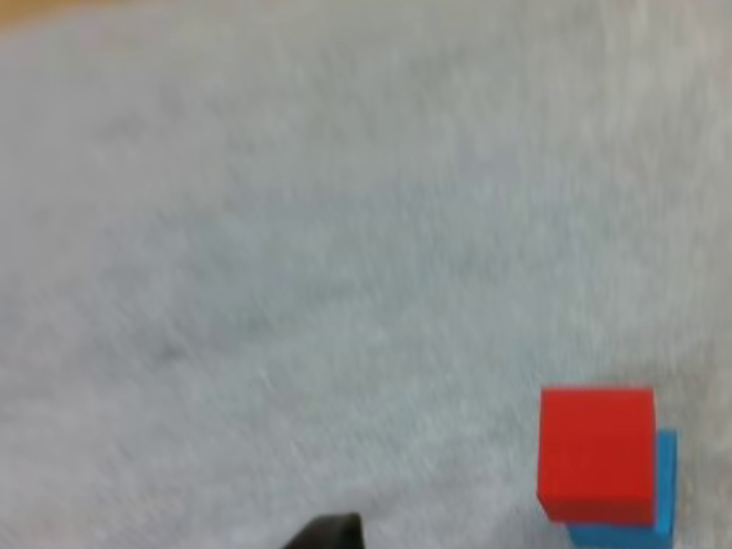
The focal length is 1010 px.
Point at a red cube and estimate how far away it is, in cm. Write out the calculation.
Location: (598, 432)
Edges: (595, 521), (598, 388)
Span in the image = √((598 − 595)² + (521 − 388)²) = 133 px
Real span ≈ 4.7 cm
Distance from the camera = focal length × real span / span in the image = 1010 × 4.7 / 133 = 35.7 cm
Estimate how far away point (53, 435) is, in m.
0.45
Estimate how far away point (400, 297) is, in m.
0.45
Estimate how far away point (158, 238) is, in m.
0.47
